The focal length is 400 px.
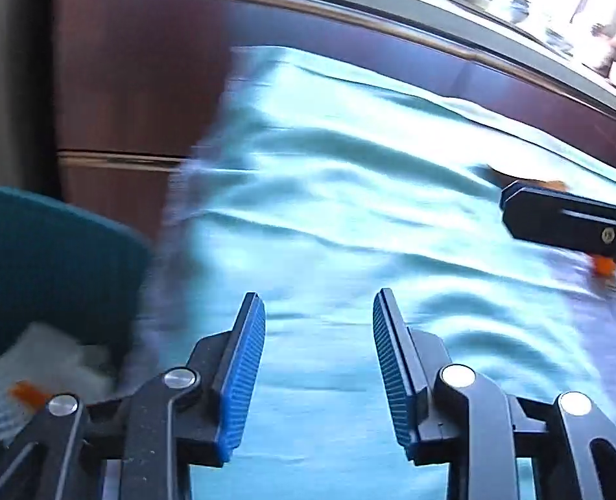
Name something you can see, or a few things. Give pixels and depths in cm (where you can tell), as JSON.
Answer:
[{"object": "light turquoise cloth", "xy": [347, 197], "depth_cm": 24.5}, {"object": "white foam net sleeve", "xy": [4, 398]}]

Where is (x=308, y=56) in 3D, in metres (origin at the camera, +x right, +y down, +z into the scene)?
(0.000, -0.204, 0.388)

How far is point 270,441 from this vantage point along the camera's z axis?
13.3 cm

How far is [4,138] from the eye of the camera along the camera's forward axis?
443mm

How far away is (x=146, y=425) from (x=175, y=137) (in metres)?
0.644

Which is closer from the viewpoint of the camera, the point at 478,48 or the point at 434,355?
the point at 434,355

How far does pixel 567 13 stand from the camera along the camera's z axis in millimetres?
1331

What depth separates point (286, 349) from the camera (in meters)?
0.160

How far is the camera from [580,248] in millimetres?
120

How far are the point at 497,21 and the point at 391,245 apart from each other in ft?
4.091

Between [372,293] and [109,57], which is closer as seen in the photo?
[372,293]

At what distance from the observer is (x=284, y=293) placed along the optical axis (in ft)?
0.591

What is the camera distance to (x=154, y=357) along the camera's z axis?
15.5 cm

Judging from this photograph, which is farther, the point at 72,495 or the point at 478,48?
the point at 478,48

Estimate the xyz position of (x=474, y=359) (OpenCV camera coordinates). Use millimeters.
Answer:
(83, 57, 185)

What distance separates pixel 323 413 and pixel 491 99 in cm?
79.6

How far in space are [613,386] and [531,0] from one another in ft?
5.680

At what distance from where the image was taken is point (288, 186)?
0.232 meters
